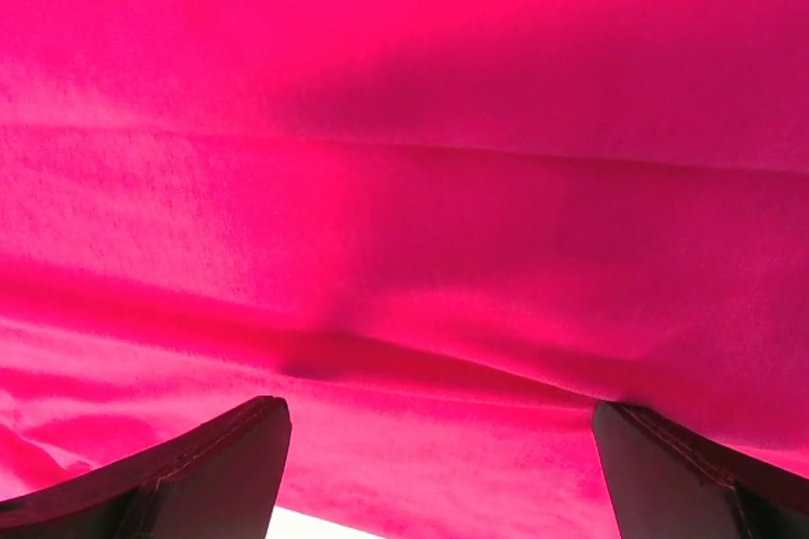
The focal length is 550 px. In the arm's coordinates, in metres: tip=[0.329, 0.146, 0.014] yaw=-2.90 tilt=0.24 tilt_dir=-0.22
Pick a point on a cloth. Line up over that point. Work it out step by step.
Cloth: pixel (447, 226)
Spot straight below the gripper: (432, 400)
Error right in the image ~ 0.003 m
Error up in the image ~ 0.054 m
Image right, in the arm's axes = (cos(yaw), sin(yaw)) = (cos(-2.90), sin(-2.90)) = (-0.971, -0.239)
Image up, in the arm's axes = (-sin(yaw), cos(yaw)) = (0.239, -0.971)
Move = error right * image right + error up * image up = 0.003 * (-0.971, -0.239) + 0.054 * (0.239, -0.971) = (0.010, -0.053) m
Target = tip + move = (0.329, 0.146) + (0.010, -0.053) = (0.339, 0.093) m
Length of the move = sqrt(0.010**2 + (-0.053)**2) = 0.054 m
Lined up before moving (within 0.02 m)? 0.054 >= 0.02, so no
